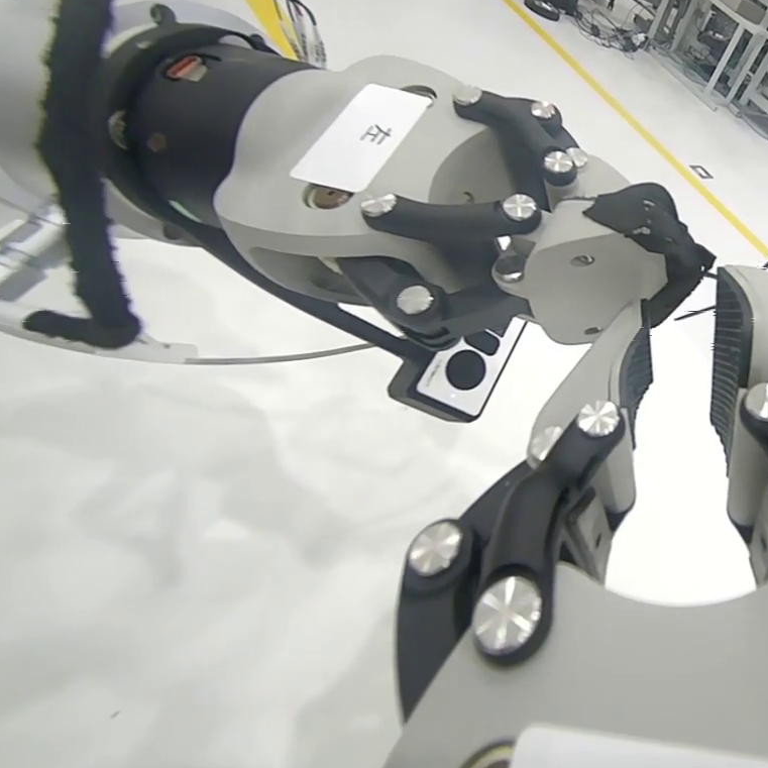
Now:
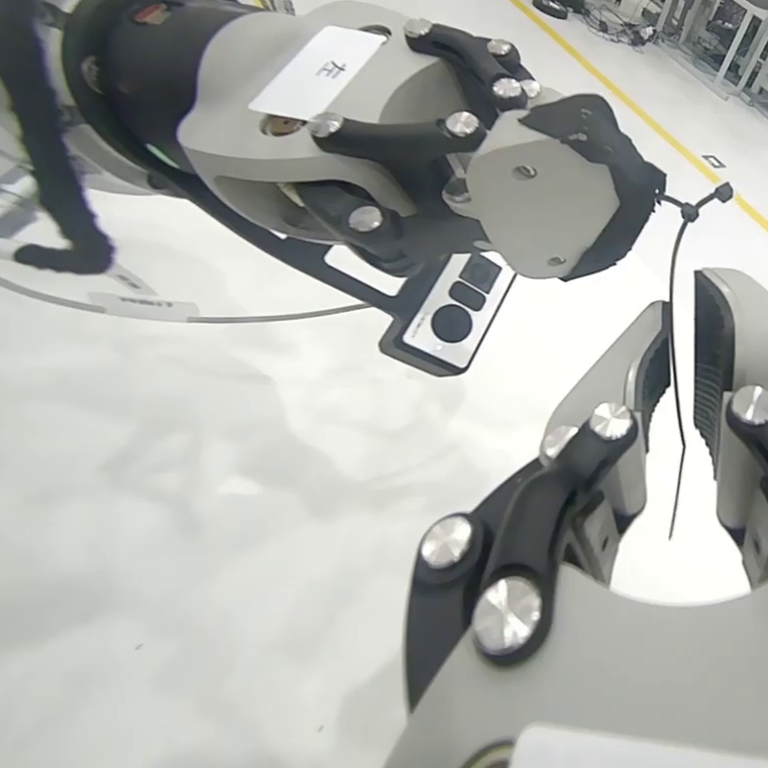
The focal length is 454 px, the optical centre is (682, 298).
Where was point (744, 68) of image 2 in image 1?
[733, 80]
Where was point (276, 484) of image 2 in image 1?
[265, 528]
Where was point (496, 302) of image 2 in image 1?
[509, 345]
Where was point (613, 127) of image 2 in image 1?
[673, 218]
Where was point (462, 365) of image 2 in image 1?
[474, 413]
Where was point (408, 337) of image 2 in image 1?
[422, 386]
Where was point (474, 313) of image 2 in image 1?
[488, 357]
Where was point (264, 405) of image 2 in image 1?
[253, 440]
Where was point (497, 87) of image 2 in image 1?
[548, 161]
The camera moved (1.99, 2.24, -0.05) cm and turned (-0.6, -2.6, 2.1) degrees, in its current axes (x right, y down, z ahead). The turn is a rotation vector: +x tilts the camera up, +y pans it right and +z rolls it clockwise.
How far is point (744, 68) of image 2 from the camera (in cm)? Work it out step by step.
Match in image 1: (733, 80)
Lens distortion: small
With the camera's turn undone = (733, 80) rotated by (0.6, 2.6, -2.1) degrees = (746, 71)
Parallax in y = 71 - 68 = 3 px, too small to triangulate
Depth ≈ 371.9 cm
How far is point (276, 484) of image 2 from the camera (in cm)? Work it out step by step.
Match in image 1: (265, 528)
Lens distortion: small
With the camera's turn undone = (265, 528) rotated by (0.6, 2.6, -2.1) degrees = (312, 527)
Parallax in y = 527 - 484 = 43 px
Pixels from centre = 527 - 298 = 229 px
Depth = (focal length × move down - pixels from centre × move ahead) / parallax = (454 × 2.24 - 229 × (-0.05)) / 43 = (1016.96 - (-11.45)) / 43 = 1028.41 / 43 = 23.9 cm
